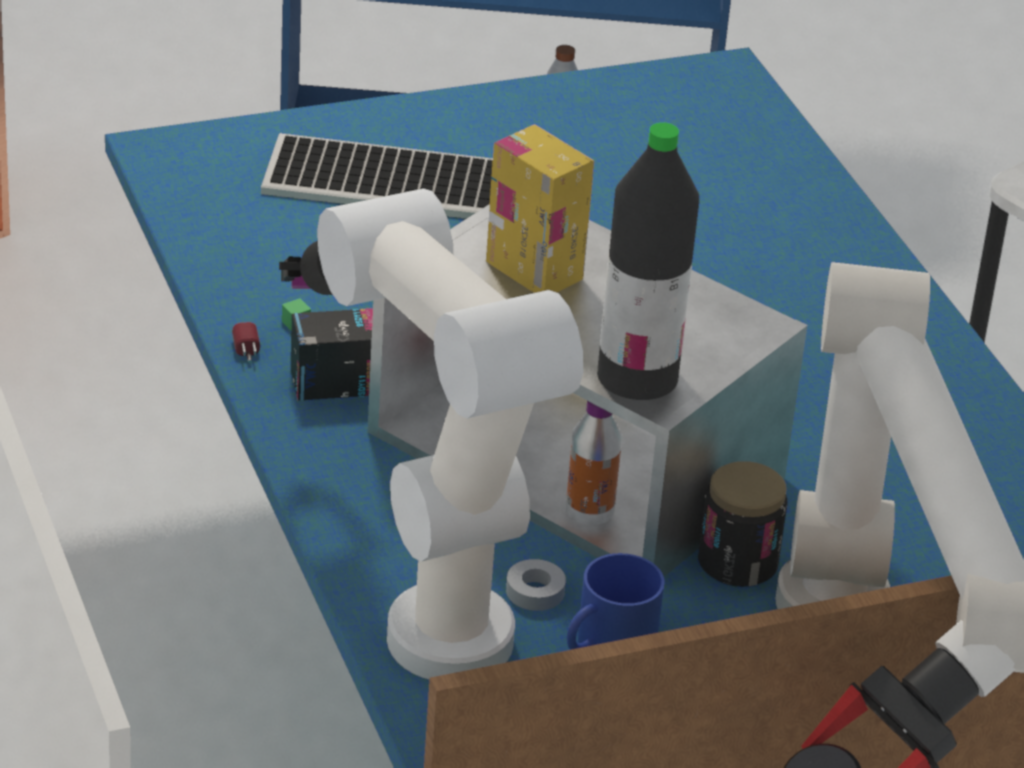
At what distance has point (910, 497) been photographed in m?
3.59

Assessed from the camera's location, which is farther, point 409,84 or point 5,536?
point 409,84

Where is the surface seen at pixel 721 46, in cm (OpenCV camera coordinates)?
(30.8, -49.6, 460.9)

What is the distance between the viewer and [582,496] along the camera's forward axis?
3.47 meters

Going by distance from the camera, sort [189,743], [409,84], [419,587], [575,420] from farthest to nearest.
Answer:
1. [409,84]
2. [189,743]
3. [575,420]
4. [419,587]

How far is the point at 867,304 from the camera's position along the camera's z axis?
320.1cm

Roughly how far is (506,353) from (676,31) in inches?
109.78

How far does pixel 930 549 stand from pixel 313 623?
1.10 metres

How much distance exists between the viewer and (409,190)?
13.153 ft

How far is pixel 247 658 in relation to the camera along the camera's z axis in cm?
424.6

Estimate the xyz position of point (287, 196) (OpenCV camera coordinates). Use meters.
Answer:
(-0.286, -0.239, 4.002)

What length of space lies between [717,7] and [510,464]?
164.6 cm

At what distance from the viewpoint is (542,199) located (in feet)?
11.21

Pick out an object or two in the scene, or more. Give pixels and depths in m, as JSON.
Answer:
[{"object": "jar", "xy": [743, 524], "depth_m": 3.383}, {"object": "bottle", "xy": [649, 272], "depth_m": 3.246}]

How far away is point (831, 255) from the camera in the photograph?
397.8 cm

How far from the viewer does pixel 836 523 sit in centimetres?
332.2

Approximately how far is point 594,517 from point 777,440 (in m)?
0.23

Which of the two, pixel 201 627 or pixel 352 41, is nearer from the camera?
pixel 201 627
